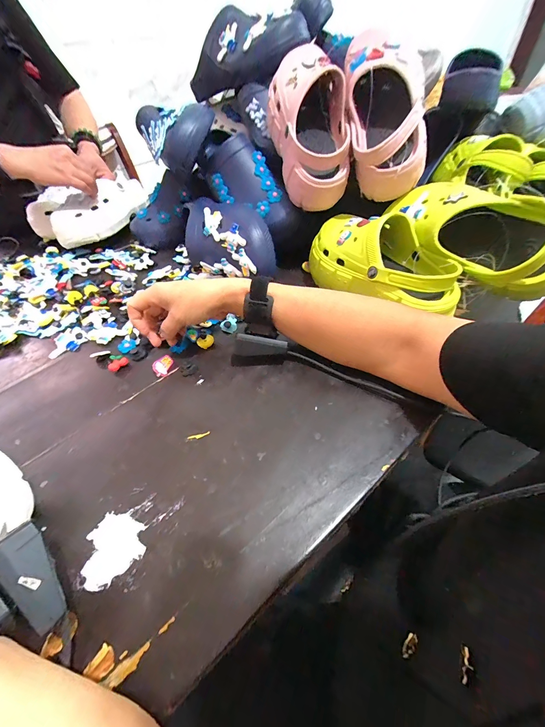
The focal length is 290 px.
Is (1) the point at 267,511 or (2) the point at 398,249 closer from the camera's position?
(1) the point at 267,511

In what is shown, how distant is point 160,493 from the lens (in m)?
0.293

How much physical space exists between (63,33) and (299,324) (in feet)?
5.198

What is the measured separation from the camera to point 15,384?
40.7cm

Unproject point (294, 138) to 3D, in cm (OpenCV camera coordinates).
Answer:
(3.2, -32.7, 41.9)

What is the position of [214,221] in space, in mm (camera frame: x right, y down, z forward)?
(-96, -233, 475)

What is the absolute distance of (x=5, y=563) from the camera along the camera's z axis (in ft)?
0.626

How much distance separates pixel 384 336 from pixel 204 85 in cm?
66.7

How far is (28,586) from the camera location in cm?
19.3

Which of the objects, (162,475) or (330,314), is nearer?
(162,475)

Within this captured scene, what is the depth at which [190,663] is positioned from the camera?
0.211m

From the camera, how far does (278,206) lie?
0.493m

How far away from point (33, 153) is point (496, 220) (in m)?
0.765

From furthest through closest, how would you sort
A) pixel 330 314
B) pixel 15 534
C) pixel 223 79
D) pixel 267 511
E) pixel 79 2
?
pixel 79 2 > pixel 223 79 > pixel 330 314 > pixel 267 511 > pixel 15 534

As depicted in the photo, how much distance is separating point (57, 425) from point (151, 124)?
536 mm

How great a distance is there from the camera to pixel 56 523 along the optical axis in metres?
0.281

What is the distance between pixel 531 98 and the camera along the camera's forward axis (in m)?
0.572

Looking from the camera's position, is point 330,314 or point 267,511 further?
point 330,314

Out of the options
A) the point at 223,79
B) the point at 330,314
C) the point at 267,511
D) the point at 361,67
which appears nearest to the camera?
the point at 267,511

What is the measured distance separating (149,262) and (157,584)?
0.538m

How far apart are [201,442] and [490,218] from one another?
1.433ft

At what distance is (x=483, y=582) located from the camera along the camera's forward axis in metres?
0.243

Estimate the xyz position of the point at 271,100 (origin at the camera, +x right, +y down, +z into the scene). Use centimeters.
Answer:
(-0.2, -42.7, 46.8)
